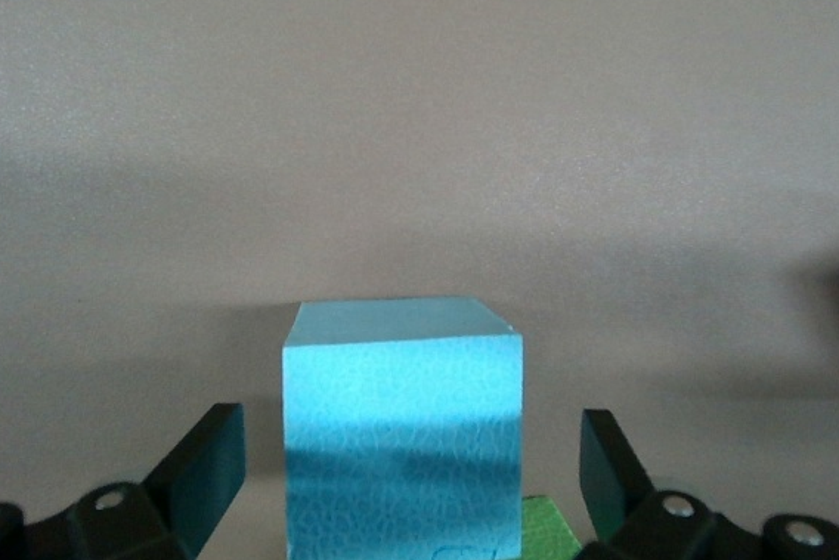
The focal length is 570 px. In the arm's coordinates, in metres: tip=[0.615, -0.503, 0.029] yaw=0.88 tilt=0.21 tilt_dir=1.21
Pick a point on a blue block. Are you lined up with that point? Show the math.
Blue block: at (402, 430)
Where the gripper would land: (413, 437)
Error right in the picture ≈ -0.007 m
Error up in the picture ≈ 0.013 m
Picture right, in the arm's axes = (cos(yaw), sin(yaw)) = (cos(0.88), sin(0.88)) = (0.637, 0.771)
Picture up, in the arm's axes = (-sin(yaw), cos(yaw)) = (-0.771, 0.637)
Move = error right × picture right + error up × picture up = -0.007 × (0.637, 0.771) + 0.013 × (-0.771, 0.637) = (-0.014, 0.003) m
Goal = tip + move = (0.615, -0.503) + (-0.014, 0.003) = (0.601, -0.500) m
Distance to move = √((-0.014)² + 0.003²) = 0.014 m
Lined up (within 0.02 m)? 0.014 < 0.02, so yes
